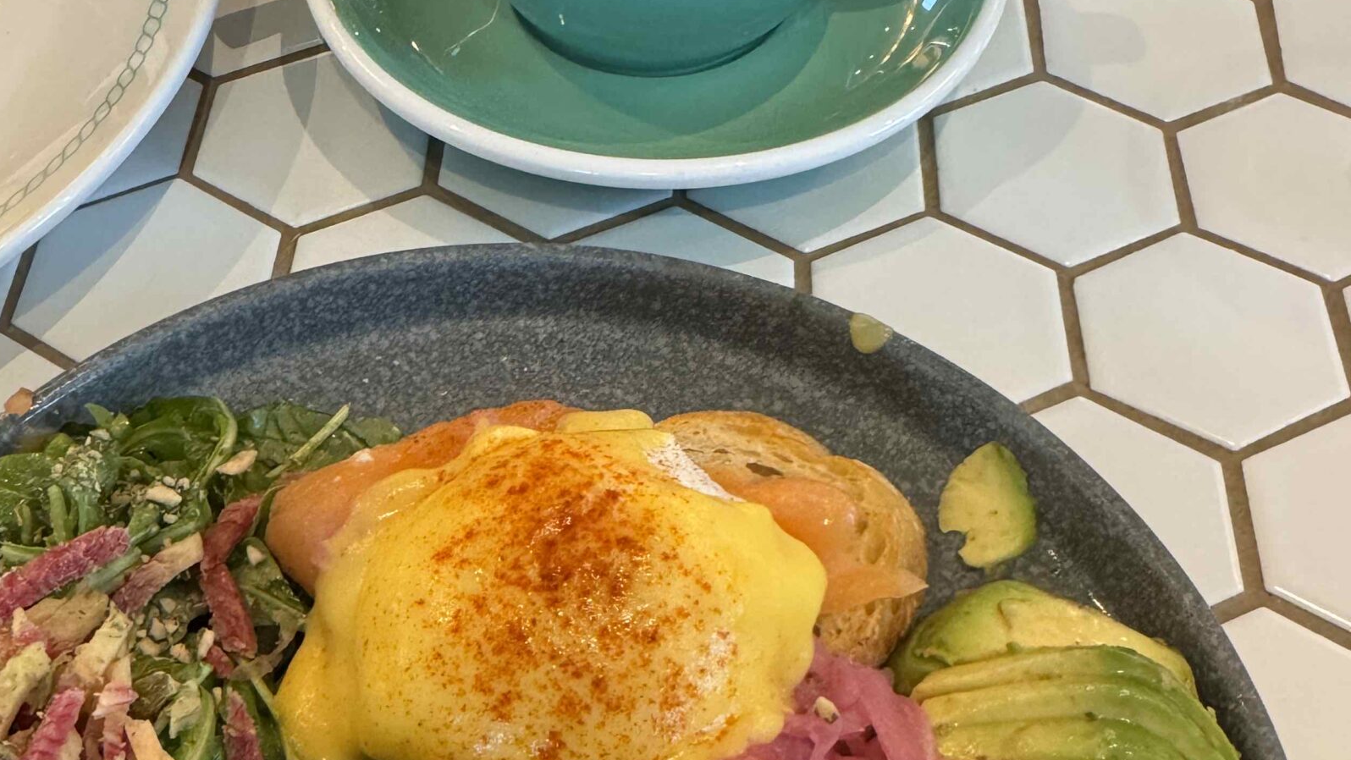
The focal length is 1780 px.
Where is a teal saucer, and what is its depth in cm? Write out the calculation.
Pixel: (647, 123)
Edge pixels: (316, 19), (973, 58)
Apparent span = √((973 − 316)² + (58 − 19)²) = 658 px
Physical span ≈ 14.0 cm
Distance from the camera = focal length × physical span ÷ apparent span = 1780 × 14.0 ÷ 658 = 37.9 cm
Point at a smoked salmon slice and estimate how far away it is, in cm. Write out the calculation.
Pixel: (361, 470)
Edge pixels: (268, 542), (556, 399)
Apparent span = √((556 − 268)² + (542 − 399)²) = 322 px
Physical span ≈ 5.7 cm
Distance from the camera = focal length × physical span ÷ apparent span = 1780 × 5.7 ÷ 322 = 31.5 cm
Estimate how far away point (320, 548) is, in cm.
30.7
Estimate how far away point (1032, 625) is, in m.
0.298
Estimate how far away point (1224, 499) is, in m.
0.353
